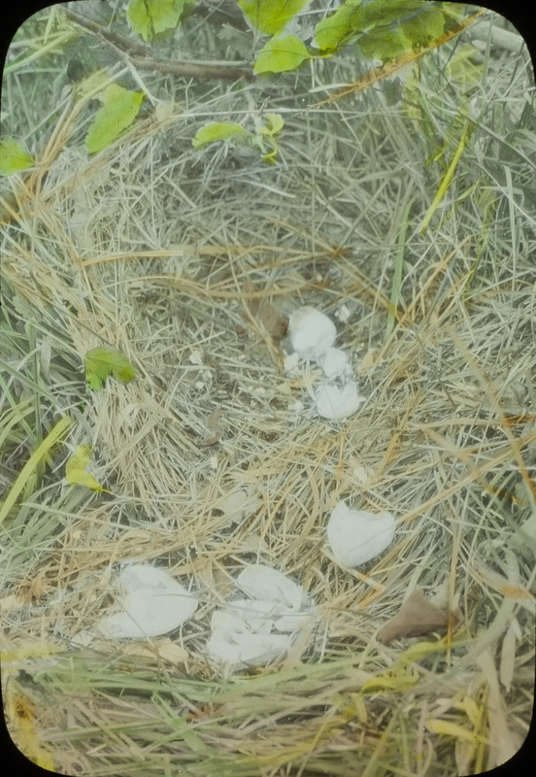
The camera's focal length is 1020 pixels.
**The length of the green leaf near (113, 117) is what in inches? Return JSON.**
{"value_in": 1.8}

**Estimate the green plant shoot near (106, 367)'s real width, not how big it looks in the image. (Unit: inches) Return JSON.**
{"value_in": 1.2}

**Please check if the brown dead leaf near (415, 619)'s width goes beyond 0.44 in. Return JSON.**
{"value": true}

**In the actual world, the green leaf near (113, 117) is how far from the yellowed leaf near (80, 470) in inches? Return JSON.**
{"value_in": 8.7}

